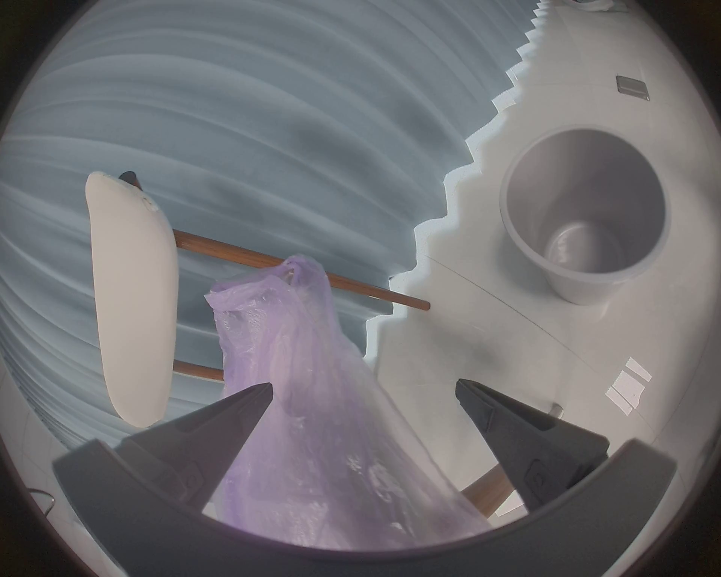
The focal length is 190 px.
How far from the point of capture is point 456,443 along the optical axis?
0.362 meters

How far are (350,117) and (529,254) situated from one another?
0.474 metres

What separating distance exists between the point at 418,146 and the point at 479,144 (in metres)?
0.263

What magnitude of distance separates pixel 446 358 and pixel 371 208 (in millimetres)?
470

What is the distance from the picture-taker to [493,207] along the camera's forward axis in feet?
1.514

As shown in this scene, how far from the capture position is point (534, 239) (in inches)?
11.13

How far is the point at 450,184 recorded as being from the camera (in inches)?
23.56

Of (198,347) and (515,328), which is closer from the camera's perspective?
(515,328)

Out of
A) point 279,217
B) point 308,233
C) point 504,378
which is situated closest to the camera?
point 504,378

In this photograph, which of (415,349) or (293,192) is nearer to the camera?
(293,192)

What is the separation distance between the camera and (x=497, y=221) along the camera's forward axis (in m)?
0.444

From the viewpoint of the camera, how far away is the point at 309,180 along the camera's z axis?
0.433 meters

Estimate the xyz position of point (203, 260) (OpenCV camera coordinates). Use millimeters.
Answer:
(-386, -71, 398)

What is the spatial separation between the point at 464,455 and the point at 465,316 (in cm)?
34.8

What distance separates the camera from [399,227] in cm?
60.6

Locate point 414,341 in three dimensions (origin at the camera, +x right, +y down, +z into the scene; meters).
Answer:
(0.170, 0.161, 0.585)

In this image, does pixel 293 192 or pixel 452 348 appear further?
pixel 452 348

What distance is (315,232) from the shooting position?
49.3 cm

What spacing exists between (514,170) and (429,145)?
38.2cm

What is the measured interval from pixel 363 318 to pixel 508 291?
49.5 centimetres

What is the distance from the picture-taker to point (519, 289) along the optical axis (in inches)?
14.40

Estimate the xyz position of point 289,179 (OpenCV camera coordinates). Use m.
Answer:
(-0.163, -0.255, 0.400)

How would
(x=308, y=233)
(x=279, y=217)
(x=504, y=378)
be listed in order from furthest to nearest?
(x=308, y=233), (x=279, y=217), (x=504, y=378)
